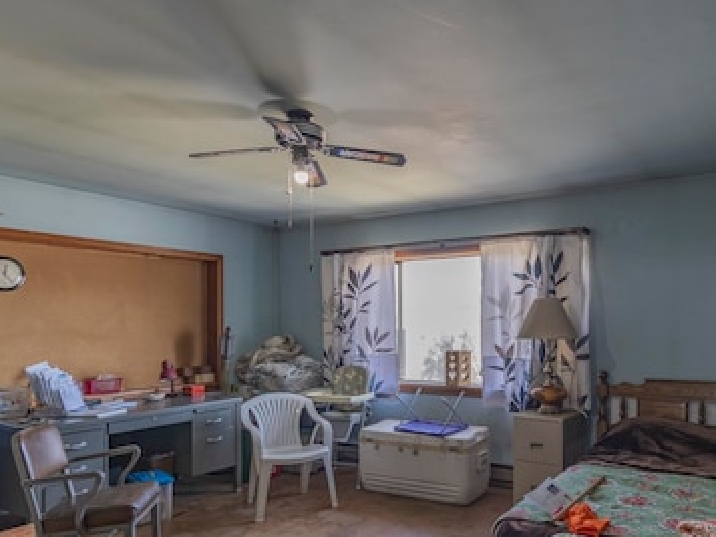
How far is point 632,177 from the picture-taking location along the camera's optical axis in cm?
361

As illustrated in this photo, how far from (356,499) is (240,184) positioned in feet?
8.31

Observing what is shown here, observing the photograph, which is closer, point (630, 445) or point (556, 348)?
point (630, 445)

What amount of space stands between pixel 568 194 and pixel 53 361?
4.12 m

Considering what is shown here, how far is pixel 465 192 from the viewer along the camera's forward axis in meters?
4.19

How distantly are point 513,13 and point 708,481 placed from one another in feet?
7.68

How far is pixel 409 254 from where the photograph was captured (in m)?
5.01

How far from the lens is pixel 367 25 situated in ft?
6.52

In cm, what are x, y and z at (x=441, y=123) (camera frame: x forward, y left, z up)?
(284, -45, 74)

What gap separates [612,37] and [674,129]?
1.12m

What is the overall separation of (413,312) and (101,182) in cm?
258

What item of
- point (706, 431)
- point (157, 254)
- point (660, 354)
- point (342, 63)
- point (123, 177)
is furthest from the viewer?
point (157, 254)

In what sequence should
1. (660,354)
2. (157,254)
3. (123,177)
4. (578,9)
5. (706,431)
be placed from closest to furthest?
(578,9) → (706,431) → (660,354) → (123,177) → (157,254)

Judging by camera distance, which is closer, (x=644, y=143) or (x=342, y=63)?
(x=342, y=63)

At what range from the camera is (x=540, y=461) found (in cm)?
349

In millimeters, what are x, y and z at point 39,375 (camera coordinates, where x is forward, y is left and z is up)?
(4073, 2083, -751)

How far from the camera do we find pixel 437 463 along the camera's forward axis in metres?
3.94

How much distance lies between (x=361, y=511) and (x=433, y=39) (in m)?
3.17

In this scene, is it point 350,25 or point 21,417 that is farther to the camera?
point 21,417

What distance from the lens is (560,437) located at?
343 cm

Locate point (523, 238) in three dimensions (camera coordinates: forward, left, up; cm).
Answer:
(421, -135, 24)

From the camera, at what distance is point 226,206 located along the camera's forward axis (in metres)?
5.06

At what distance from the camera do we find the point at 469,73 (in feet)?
7.47
